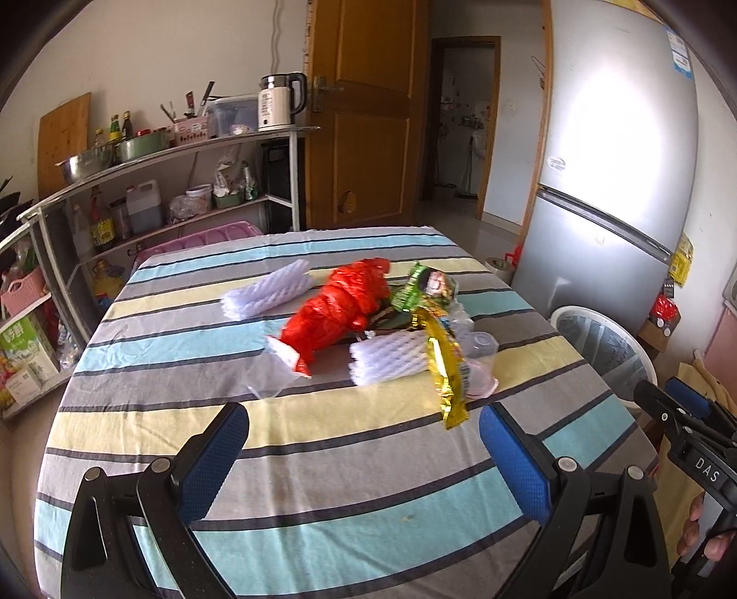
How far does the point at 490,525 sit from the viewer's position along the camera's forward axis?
13.3 cm

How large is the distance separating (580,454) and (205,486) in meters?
0.254

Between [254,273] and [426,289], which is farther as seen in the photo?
[254,273]

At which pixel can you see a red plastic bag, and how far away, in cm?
(343,306), 23.9 cm

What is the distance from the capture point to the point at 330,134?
108.2cm

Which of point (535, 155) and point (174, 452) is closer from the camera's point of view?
point (174, 452)

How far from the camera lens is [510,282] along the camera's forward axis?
1023 mm

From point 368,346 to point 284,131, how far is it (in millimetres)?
1039

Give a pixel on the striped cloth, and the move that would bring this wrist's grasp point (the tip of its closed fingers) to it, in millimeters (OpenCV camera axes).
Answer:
(322, 460), offset (-29, 57, 41)

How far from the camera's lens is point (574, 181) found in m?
0.562

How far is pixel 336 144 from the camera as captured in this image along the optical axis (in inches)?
44.68

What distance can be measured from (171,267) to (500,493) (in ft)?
1.716

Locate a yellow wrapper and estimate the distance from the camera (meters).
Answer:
[444, 368], 0.200 meters

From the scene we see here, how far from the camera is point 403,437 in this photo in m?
0.189

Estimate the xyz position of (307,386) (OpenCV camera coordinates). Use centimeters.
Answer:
(-4.7, 5.2, 22.1)

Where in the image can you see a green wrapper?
(425, 286)

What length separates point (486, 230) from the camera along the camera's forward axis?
7.370 ft

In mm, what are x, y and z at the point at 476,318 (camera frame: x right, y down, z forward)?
(127, -5, 307)

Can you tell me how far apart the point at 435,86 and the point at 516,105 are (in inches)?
39.32

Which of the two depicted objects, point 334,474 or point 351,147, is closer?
point 334,474

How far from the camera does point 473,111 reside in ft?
9.091
